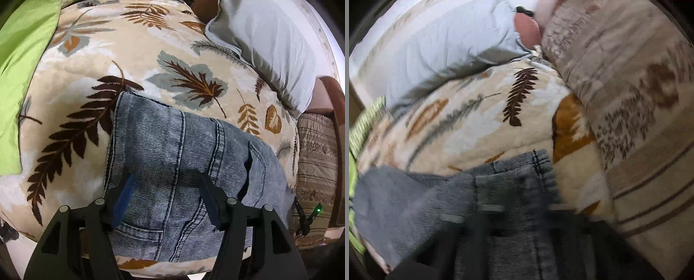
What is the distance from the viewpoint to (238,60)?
31.4 cm

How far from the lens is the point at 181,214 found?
11.3cm

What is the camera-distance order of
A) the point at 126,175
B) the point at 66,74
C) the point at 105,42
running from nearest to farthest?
the point at 126,175 < the point at 66,74 < the point at 105,42

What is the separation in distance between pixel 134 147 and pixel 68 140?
7.9 centimetres

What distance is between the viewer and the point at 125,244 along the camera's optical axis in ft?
0.31

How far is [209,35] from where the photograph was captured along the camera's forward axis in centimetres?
27.7

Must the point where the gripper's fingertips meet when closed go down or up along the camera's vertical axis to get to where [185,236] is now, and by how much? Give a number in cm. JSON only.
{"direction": "down", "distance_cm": 6.8}

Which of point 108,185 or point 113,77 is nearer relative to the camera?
point 108,185

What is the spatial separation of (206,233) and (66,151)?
181 millimetres

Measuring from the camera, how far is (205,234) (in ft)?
0.39

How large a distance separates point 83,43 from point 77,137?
162 mm

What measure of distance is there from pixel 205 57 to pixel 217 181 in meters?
0.26

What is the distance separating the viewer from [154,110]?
12.5cm

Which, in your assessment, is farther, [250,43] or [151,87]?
[250,43]

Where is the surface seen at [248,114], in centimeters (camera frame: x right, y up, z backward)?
(19.2, 5.9, -26.3)

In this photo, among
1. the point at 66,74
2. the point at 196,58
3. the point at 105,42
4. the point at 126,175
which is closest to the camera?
the point at 126,175

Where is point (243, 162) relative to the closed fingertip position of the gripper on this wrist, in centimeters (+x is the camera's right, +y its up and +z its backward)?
(8.9, 0.9, -0.2)

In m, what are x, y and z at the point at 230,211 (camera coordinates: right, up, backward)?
(0.038, -0.042, -0.064)

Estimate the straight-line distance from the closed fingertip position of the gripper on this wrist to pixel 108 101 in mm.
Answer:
108

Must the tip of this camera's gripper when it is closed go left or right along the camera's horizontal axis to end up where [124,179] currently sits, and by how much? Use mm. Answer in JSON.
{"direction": "left", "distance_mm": 32}

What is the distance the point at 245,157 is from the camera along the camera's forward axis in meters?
0.14

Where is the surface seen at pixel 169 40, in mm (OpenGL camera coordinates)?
(6, 201, -213)

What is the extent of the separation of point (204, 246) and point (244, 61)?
0.49m

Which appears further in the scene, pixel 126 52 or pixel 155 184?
pixel 126 52

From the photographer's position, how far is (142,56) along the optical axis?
0.18 metres

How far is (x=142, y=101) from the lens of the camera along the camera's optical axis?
127 millimetres

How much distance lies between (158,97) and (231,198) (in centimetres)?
15.0
